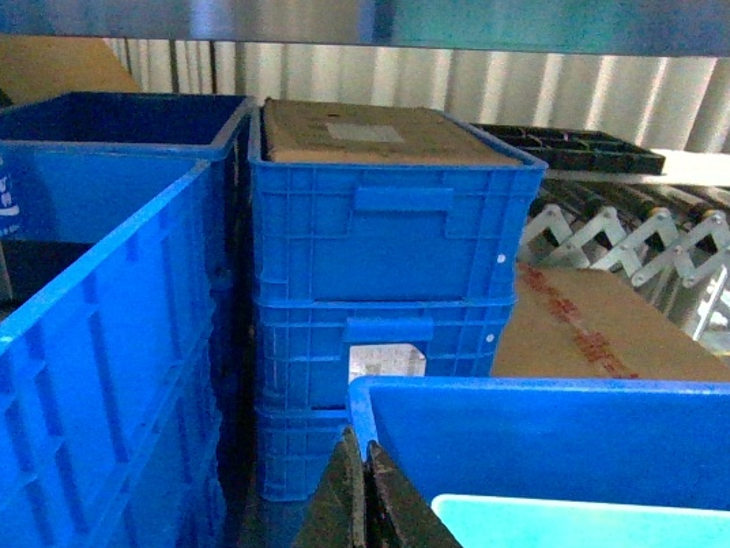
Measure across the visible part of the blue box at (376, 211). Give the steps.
Real span ≈ 29.8 cm
Edges: (254, 206), (524, 219)
Span in pixels = √((524 − 254)² + (219 − 206)²) = 270 px
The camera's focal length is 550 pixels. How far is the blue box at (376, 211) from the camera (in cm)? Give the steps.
Depth = focal length × real span / span in pixels = 550 × 29.8 / 270 = 60.7 cm
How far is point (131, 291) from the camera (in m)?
0.385
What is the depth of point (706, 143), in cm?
154.7
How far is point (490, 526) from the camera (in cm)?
44.1
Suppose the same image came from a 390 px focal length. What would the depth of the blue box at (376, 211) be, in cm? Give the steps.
Depth = focal length × real span / span in pixels = 390 × 29.8 / 270 = 43.0 cm
